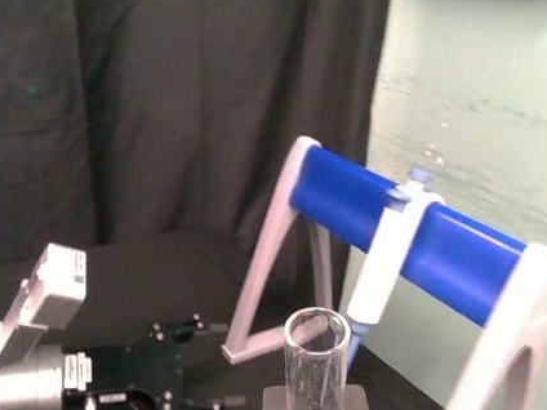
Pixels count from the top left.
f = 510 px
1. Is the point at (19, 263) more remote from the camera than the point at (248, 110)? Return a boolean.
False
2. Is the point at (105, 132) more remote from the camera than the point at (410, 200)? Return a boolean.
True
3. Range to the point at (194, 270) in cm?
81.2cm
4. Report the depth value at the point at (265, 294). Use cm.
76.3cm
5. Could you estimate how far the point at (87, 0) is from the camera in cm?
70.7cm
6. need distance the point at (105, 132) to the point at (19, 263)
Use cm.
23.9cm
